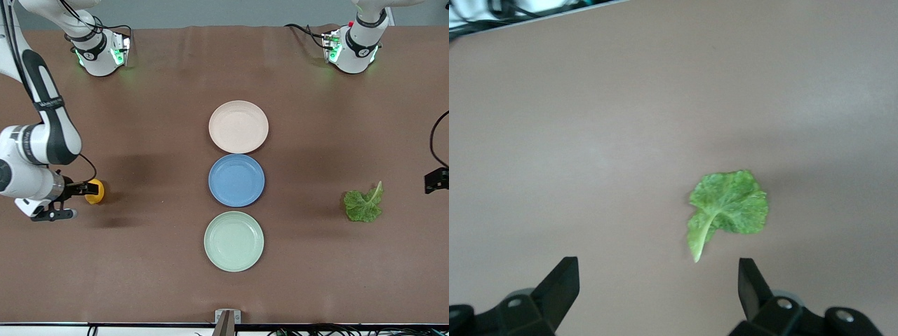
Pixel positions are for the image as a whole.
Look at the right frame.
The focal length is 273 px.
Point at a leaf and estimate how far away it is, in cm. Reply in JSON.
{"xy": [730, 211], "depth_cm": 45.5}
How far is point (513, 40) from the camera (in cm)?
46.9
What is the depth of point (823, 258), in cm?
47.1
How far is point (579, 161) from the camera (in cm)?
48.0
